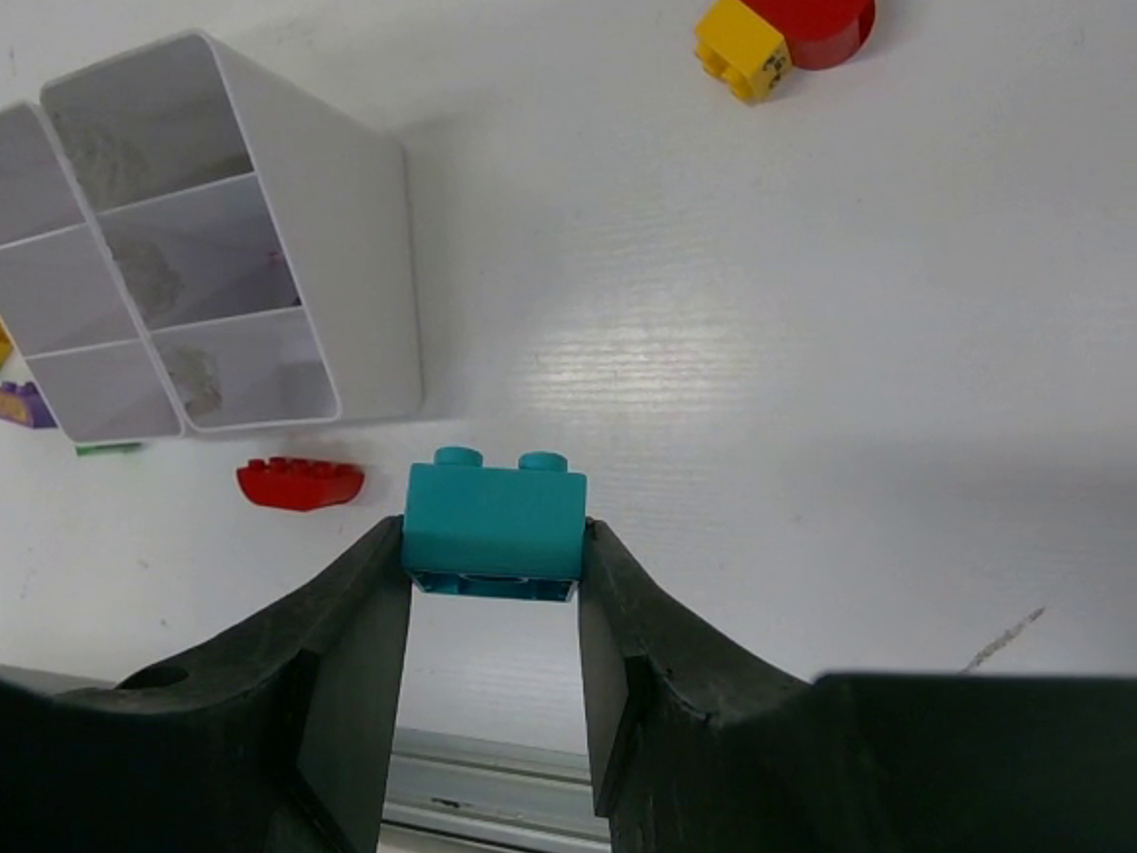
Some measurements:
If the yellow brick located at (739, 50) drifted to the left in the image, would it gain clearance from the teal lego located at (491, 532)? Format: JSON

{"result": "no"}

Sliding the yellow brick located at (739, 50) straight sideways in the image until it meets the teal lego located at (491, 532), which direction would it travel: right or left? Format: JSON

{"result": "left"}

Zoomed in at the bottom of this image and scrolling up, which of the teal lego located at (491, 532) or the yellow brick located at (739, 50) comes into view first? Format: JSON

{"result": "the teal lego"}

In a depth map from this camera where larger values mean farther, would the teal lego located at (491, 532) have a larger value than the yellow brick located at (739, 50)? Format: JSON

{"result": "no"}

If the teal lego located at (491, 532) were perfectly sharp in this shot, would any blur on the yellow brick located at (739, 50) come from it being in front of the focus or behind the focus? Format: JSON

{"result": "behind the focus"}

